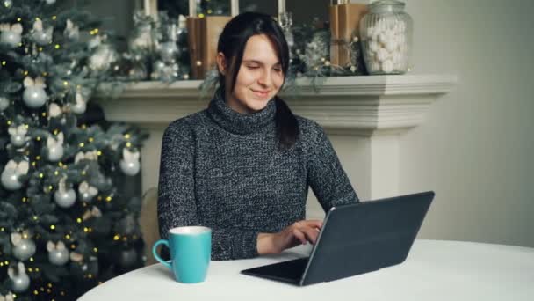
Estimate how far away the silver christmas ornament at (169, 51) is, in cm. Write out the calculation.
Opposite edges: (169, 41), (169, 62)
Real span: about 8.3 cm
Span in the image = 62 - 41 = 21 px
Focal length: about 700 px
Depth = focal length * real span / span in the image = 700 * 8.3 / 21 = 276.7 cm
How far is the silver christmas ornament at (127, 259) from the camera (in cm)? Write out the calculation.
Opposite edges: (128, 249), (128, 267)
Real span: about 7.3 cm
Span in the image = 267 - 249 = 18 px
Depth = focal length * real span / span in the image = 700 * 7.3 / 18 = 283.9 cm
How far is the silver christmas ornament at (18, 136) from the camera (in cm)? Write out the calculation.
Opposite edges: (20, 124), (20, 146)
Real span: about 8.1 cm
Span in the image = 146 - 124 = 22 px
Depth = focal length * real span / span in the image = 700 * 8.1 / 22 = 257.7 cm
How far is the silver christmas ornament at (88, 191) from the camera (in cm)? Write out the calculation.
Opposite edges: (79, 184), (96, 195)
Real span: about 8.0 cm
Span in the image = sqrt((96 - 79)^2 + (195 - 184)^2) = 20 px
Depth = focal length * real span / span in the image = 700 * 8.0 / 20 = 280.0 cm
